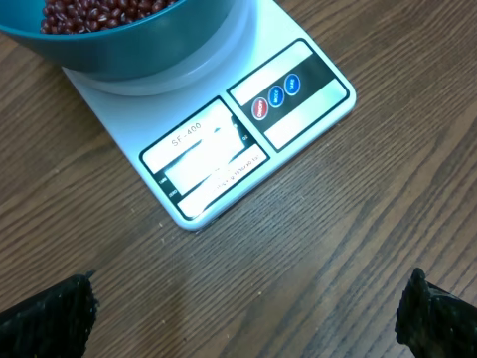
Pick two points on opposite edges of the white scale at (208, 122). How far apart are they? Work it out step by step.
Real size ≈ 15.0 cm
Opposite edges: (126, 155), (295, 22)
Size in the image = √((295 - 126)² + (155 - 22)²) = 215 px
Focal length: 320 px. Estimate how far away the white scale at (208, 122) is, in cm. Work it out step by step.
Depth = focal length × real size / size in the image = 320 × 15.0 / 215 = 22.3 cm
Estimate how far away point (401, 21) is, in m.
0.254
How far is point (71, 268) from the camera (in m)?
0.212
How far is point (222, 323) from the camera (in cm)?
20.2
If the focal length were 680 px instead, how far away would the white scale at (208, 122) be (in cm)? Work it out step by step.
Depth = focal length × real size / size in the image = 680 × 15.0 / 215 = 47.4 cm
